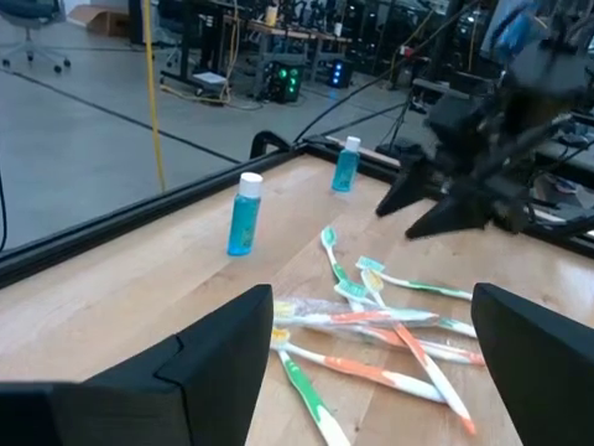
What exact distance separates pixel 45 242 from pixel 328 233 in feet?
0.99

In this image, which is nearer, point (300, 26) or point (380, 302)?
point (380, 302)

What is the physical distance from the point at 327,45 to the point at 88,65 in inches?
112.69

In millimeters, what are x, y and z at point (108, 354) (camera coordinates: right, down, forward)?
(-138, 97, 305)

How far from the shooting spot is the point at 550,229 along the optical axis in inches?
26.49

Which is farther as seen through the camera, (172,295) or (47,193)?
(47,193)

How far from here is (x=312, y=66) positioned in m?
5.40

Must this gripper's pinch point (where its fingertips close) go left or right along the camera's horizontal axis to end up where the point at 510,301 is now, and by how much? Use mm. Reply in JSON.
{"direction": "right", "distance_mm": 28}

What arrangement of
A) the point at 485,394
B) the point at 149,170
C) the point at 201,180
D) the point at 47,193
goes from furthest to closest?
the point at 149,170
the point at 47,193
the point at 201,180
the point at 485,394

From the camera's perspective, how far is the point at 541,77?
34.6 centimetres

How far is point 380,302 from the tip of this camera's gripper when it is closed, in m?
0.30

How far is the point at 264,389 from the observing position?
11.89 inches

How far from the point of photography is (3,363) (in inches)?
11.22

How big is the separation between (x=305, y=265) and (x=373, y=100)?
16.753 ft

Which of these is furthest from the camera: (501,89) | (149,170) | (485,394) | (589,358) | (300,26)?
(300,26)

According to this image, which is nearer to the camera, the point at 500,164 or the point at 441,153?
the point at 500,164

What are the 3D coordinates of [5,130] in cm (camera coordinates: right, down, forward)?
(-187.6, -59.6, 275.9)

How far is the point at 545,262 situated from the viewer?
601mm

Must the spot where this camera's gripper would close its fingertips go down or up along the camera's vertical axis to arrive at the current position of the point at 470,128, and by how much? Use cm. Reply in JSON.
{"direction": "up", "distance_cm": 11.2}

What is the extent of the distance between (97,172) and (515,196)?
255.2 cm

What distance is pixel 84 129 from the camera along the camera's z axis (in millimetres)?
3036

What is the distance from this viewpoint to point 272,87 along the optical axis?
5.12 meters

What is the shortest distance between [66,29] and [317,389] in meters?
6.84

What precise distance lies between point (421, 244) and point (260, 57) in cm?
487.1

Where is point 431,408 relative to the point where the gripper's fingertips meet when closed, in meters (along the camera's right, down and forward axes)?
(0.087, 0.128, 0.201)

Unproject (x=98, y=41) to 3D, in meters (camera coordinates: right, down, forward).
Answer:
(-2.666, -2.451, 5.665)

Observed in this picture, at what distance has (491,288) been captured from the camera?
0.315ft
